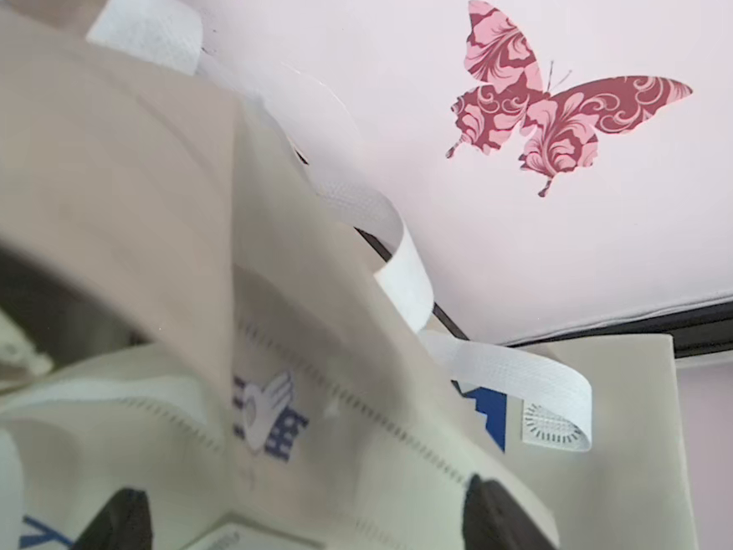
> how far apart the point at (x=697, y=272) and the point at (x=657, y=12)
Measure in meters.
Best guess: 0.252 m.
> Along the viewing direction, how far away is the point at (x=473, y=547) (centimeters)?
Depth: 10.2 cm.
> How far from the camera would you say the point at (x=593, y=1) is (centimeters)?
40.5 cm from the camera.
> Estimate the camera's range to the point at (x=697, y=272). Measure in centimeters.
I'd estimate 56.1 cm.
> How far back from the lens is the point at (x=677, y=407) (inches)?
11.3 in from the camera.
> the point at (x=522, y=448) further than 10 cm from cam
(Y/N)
Y.
